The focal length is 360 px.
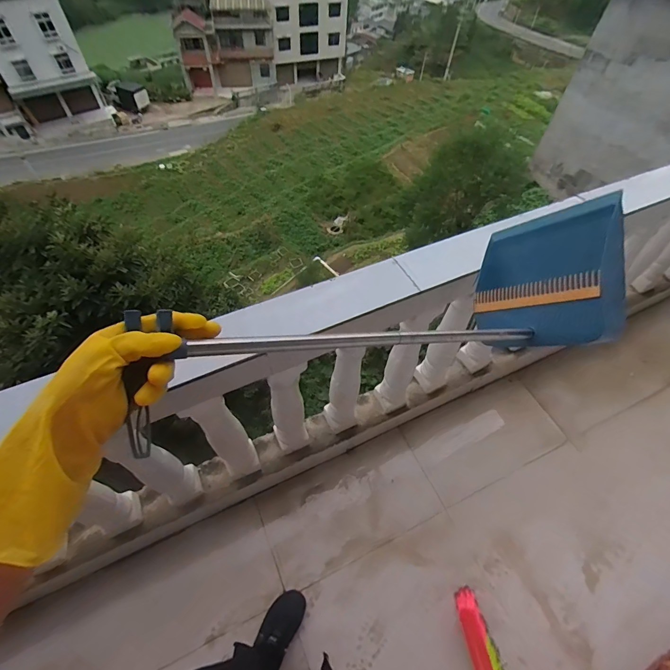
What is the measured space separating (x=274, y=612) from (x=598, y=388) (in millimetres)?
1532

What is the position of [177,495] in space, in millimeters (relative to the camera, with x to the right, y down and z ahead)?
(-475, 482, 1088)

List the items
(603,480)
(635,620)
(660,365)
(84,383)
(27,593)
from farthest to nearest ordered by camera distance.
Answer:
(660,365)
(603,480)
(635,620)
(27,593)
(84,383)

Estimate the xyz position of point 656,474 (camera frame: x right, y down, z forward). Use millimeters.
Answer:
(1217, 528, 1370)

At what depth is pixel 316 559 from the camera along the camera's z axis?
1205mm

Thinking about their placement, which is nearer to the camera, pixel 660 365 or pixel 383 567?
pixel 383 567

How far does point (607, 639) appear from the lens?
43.11 inches

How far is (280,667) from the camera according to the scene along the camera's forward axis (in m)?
1.012

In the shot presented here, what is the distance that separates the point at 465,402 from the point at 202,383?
1.211m

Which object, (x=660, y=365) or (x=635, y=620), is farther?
(x=660, y=365)

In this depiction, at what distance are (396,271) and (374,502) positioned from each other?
91.7cm

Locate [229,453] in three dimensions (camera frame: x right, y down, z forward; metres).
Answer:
(-0.303, 0.338, 1.036)

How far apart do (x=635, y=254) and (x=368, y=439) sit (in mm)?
1231

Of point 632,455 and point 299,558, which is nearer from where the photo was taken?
point 299,558

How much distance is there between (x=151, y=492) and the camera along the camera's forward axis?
116.8 cm

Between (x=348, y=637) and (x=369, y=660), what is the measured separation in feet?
0.260

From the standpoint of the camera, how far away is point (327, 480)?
1382 mm

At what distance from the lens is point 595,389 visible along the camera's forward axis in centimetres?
156.2

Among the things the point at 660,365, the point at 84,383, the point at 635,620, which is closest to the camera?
the point at 84,383

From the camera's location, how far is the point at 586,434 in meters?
1.449

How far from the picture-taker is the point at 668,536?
1247 mm

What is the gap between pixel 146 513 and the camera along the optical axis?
1.148 metres

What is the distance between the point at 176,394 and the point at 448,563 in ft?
3.583
